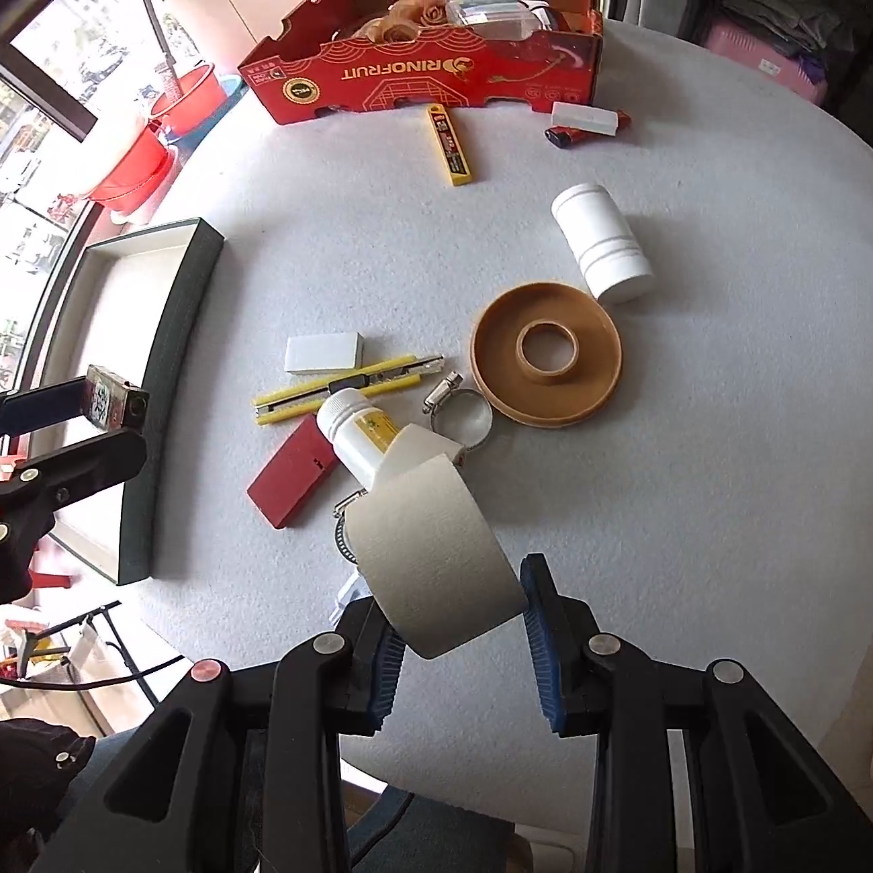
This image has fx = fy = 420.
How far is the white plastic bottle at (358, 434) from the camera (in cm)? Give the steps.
True size ≈ 3.3 cm
Opposite edges: (336, 454), (384, 413)
Size in pixels = sqrt((384 - 336)^2 + (454 - 413)^2) = 63 px
Depth = focal length * true size / size in pixels = 420 * 3.3 / 63 = 22.0 cm
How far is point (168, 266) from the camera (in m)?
0.263
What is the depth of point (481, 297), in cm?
23.6
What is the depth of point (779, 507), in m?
0.205
